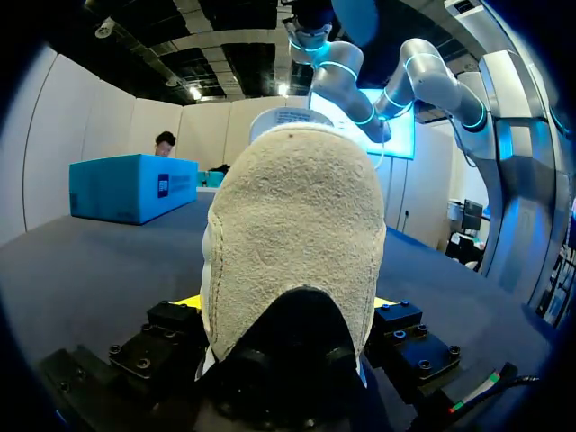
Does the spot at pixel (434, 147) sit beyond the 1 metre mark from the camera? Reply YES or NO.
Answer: YES
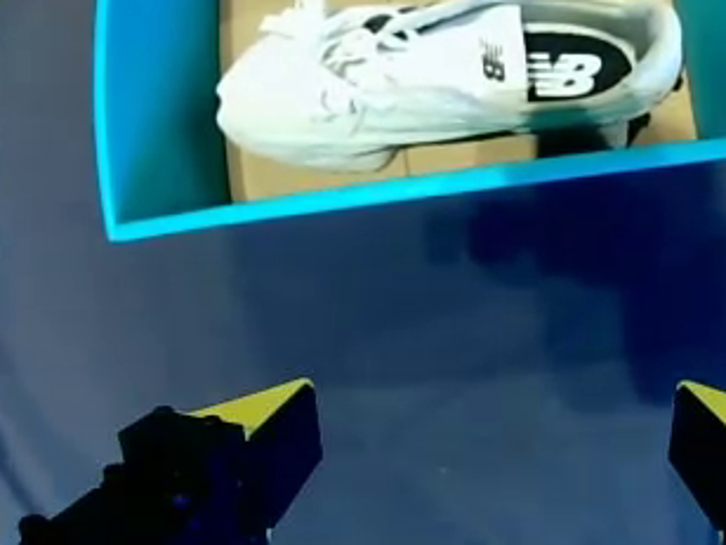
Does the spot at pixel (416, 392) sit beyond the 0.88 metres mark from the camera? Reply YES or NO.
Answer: NO
